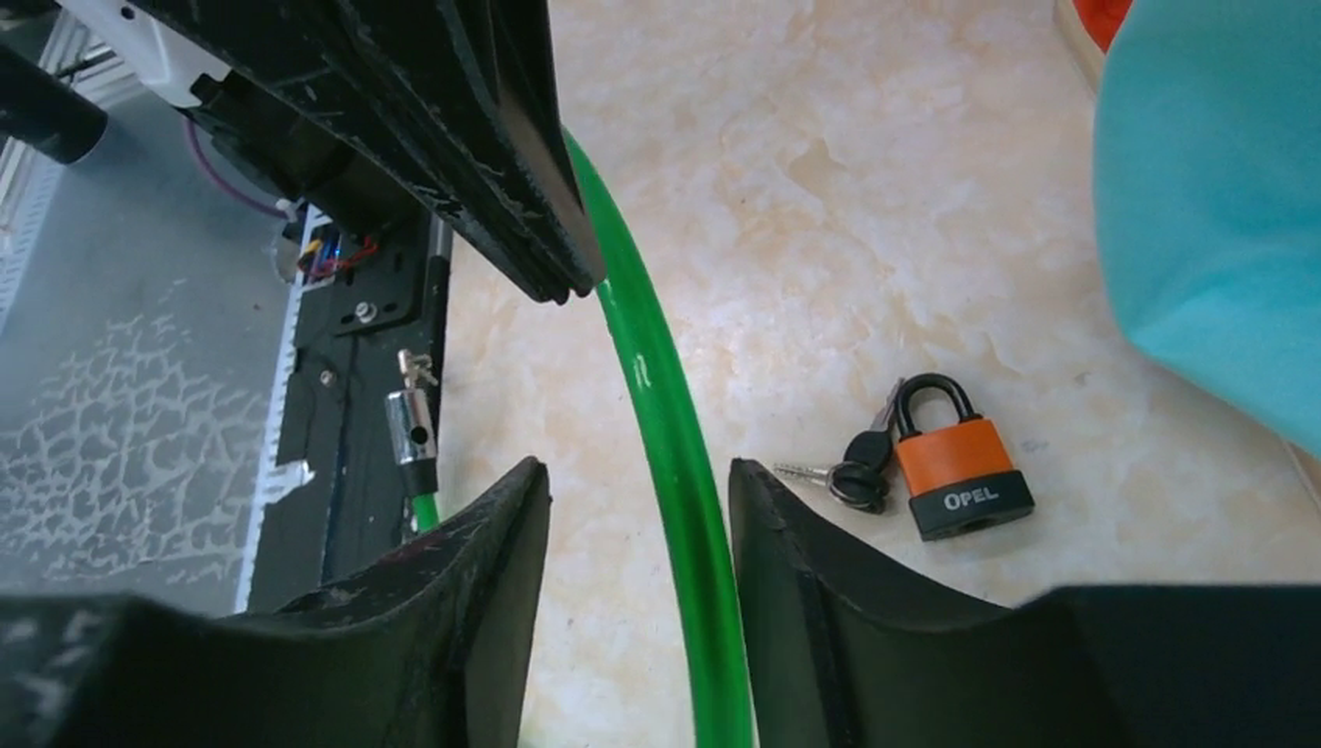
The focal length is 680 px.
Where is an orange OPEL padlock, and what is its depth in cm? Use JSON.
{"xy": [969, 491], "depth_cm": 27.1}
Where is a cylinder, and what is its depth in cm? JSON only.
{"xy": [52, 117], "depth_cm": 63.7}
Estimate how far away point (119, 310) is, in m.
0.551
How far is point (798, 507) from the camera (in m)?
0.112
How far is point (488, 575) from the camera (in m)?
0.091
